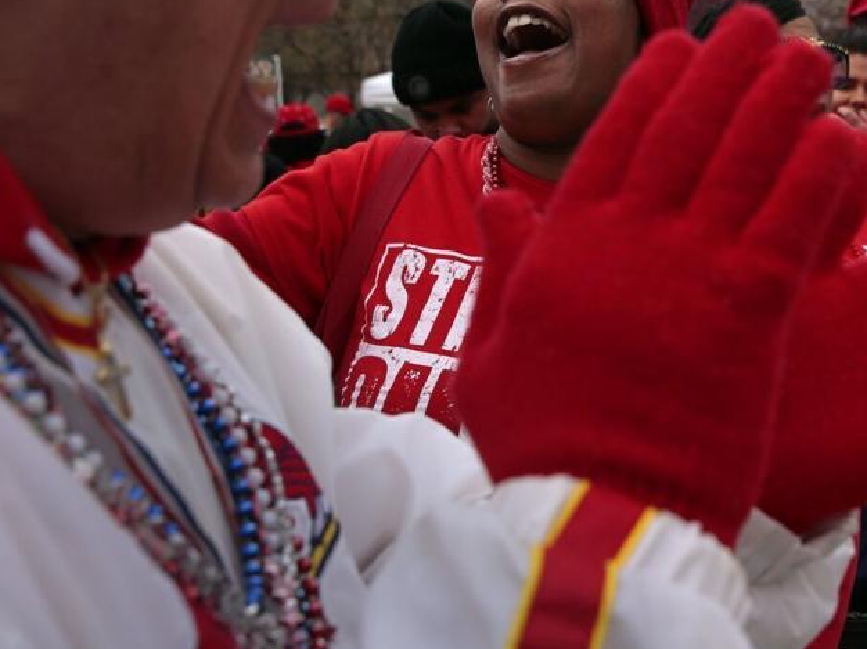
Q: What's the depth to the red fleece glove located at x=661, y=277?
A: 106.2 centimetres
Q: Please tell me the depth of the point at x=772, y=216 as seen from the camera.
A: 107.1 centimetres
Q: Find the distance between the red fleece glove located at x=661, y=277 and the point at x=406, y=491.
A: 25.2 centimetres
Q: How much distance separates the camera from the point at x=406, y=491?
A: 123.4 centimetres
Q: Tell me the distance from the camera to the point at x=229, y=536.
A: 113.2 centimetres
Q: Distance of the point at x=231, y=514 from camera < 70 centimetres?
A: nope
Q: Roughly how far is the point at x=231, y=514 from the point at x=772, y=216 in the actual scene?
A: 31.6 centimetres
